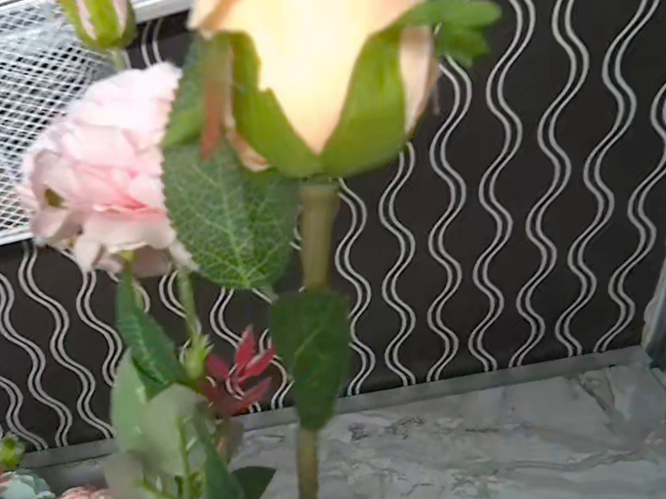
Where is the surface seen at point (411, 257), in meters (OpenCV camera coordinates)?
(0.063, 0.009, 0.559)

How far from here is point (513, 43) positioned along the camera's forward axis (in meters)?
0.48

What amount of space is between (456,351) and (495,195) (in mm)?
160

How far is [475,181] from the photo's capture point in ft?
1.74

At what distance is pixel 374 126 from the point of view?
0.348 feet

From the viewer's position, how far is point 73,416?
583mm

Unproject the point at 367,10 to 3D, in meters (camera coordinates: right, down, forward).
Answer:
(0.004, -0.035, 0.101)

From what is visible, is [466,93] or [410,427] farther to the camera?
[410,427]

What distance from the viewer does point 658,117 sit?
1.746 ft

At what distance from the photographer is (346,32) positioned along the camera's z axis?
0.333 feet

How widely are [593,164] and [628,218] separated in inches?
2.60

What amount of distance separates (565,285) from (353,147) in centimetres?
53.8

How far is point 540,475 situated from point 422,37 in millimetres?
500

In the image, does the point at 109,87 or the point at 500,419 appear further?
the point at 500,419

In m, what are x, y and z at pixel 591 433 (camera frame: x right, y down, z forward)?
(0.216, 0.153, 0.561)

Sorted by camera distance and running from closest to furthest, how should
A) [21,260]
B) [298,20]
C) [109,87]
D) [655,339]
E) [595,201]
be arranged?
[298,20] < [109,87] < [21,260] < [595,201] < [655,339]

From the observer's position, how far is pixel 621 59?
50.1cm

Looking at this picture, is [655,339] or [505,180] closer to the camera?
[505,180]

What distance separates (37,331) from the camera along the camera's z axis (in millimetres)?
524

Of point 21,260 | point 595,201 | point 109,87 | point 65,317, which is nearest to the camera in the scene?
point 109,87

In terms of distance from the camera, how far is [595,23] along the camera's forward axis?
48.4cm

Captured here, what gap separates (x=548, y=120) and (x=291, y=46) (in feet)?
1.47

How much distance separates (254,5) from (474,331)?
547mm
